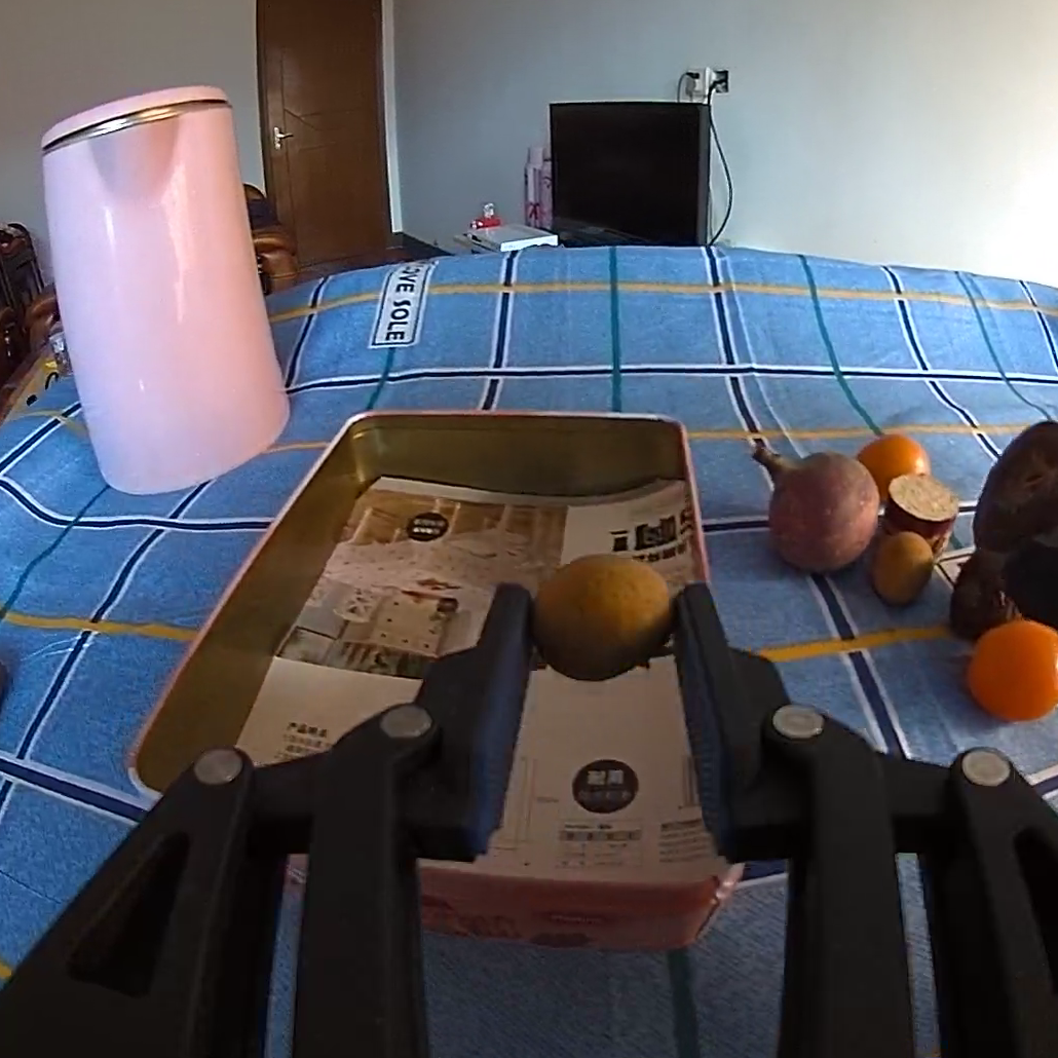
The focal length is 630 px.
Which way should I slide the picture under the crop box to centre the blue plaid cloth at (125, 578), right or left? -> right
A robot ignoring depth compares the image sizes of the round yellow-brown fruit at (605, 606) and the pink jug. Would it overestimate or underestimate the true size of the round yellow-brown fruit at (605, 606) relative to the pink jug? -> overestimate
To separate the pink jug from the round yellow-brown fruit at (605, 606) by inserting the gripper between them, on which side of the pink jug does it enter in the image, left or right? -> right
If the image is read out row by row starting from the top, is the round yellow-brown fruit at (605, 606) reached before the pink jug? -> no
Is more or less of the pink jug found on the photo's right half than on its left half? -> less
